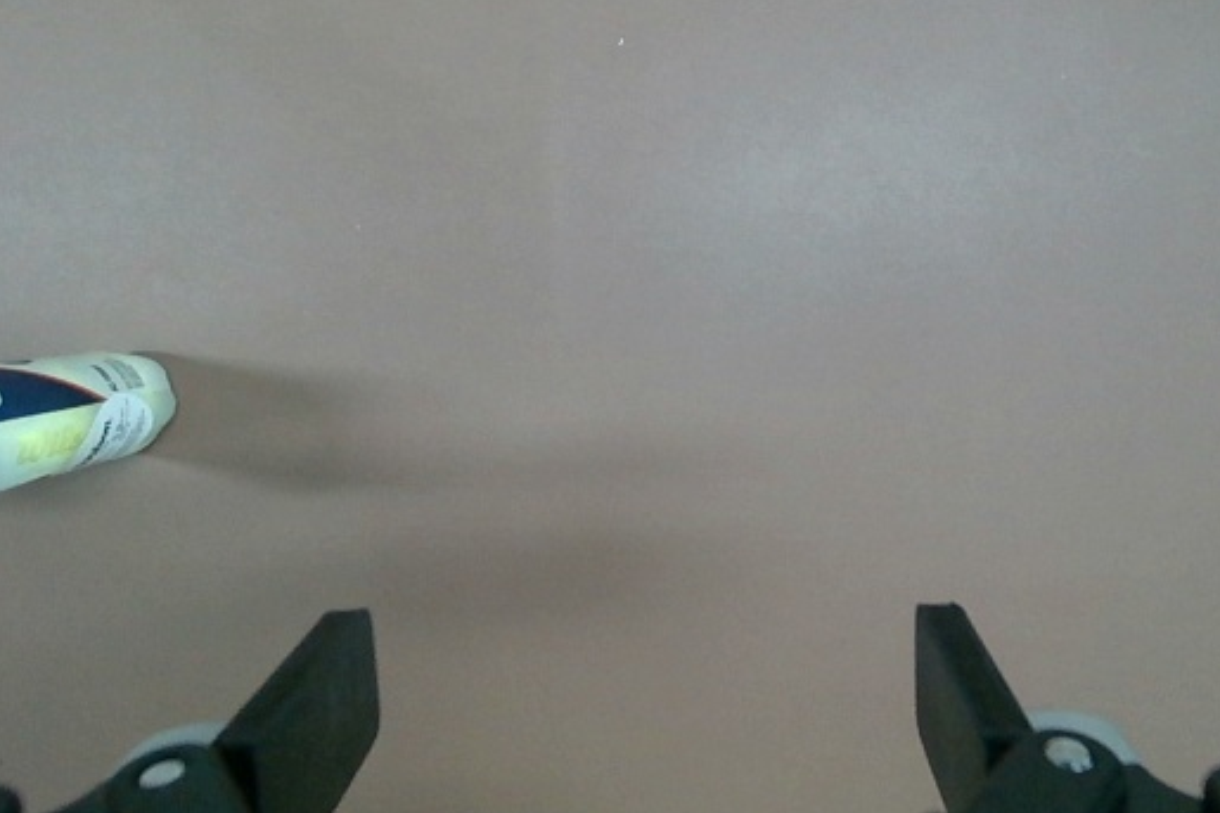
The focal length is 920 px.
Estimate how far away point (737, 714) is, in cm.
65.0
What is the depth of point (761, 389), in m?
0.647
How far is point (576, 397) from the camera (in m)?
0.648
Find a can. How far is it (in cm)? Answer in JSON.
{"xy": [29, 420], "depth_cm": 51.0}
